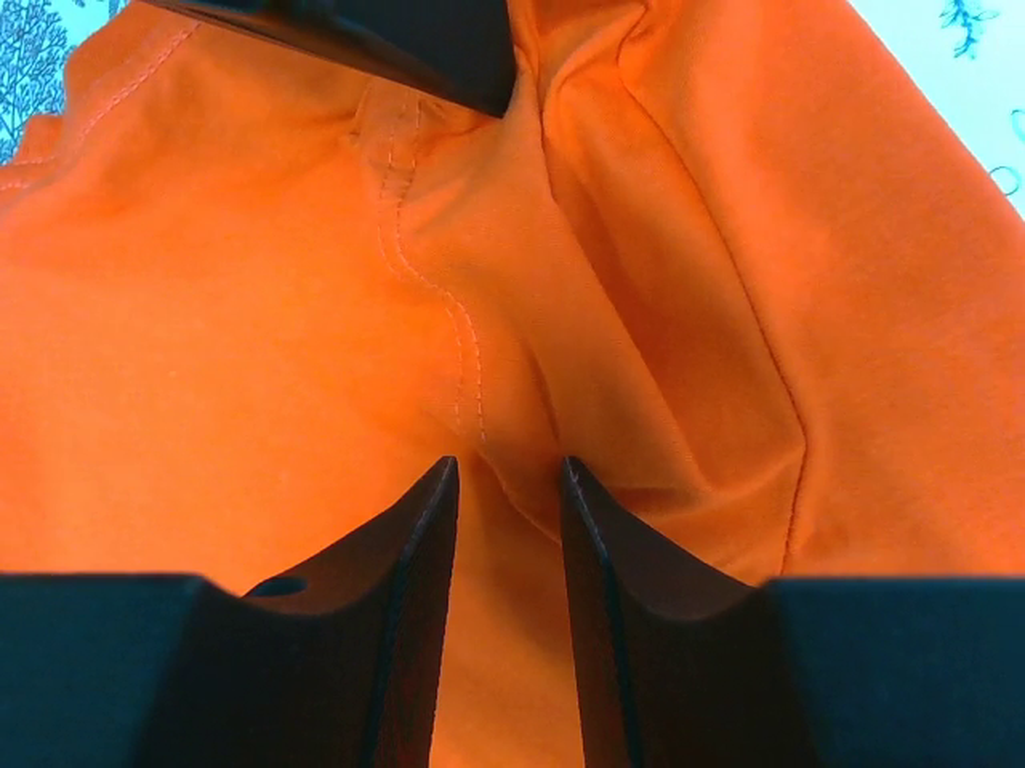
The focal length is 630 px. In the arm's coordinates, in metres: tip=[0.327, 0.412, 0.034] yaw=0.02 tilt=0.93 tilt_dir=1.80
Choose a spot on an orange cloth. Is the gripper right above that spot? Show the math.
Orange cloth: at (481, 368)
Going straight down, the gripper lands at: (517, 468)
Error right in the picture ≈ -0.008 m
Error up in the picture ≈ 0.025 m
Picture right, in the arm's axes = (cos(yaw), sin(yaw)) = (cos(0.02), sin(0.02)) = (1.000, 0.020)
Picture up, in the arm's axes = (-sin(yaw), cos(yaw)) = (-0.020, 1.000)
Move = error right × picture right + error up × picture up = -0.008 × (1.000, 0.020) + 0.025 × (-0.020, 1.000) = (-0.009, 0.025) m
Goal = tip + move = (0.327, 0.412) + (-0.009, 0.025) = (0.318, 0.437) m
Distance to move = √((-0.009)² + 0.025²) = 0.027 m
Lined up (within 0.02 m)? 0.027 ≥ 0.02, so no
